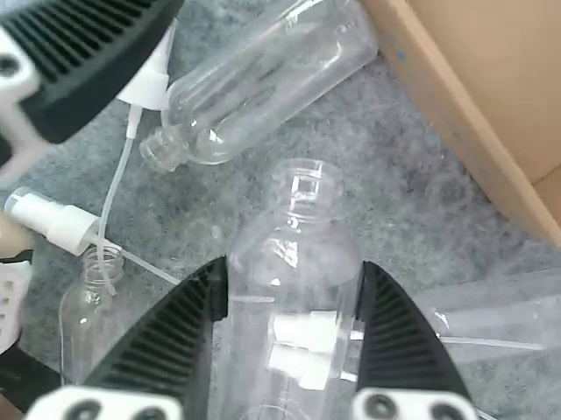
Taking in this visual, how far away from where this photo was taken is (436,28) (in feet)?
0.635

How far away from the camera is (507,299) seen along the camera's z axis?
238 millimetres

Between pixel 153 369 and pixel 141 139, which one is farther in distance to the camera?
pixel 141 139

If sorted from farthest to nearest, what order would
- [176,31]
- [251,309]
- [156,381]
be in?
1. [176,31]
2. [251,309]
3. [156,381]

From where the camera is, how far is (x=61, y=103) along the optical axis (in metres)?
0.097

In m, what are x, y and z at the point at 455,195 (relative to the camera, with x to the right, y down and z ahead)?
(0.092, -0.008, 0.218)

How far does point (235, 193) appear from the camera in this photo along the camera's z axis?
8.54 inches

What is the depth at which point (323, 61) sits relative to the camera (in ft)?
0.636

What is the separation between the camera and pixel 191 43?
19.5 centimetres

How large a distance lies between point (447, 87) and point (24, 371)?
28.7 centimetres

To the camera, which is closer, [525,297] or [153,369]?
[153,369]

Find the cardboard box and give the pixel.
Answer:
[473, 97]

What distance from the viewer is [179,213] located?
220 mm

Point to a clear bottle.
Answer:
(294, 220)

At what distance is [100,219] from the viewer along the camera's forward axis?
21.6 cm

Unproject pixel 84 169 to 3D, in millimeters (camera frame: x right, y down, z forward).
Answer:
(-109, -22, 212)

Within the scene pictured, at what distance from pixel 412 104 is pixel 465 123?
4.8 centimetres

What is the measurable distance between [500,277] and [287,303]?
15.9 cm

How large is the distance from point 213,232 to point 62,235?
76mm
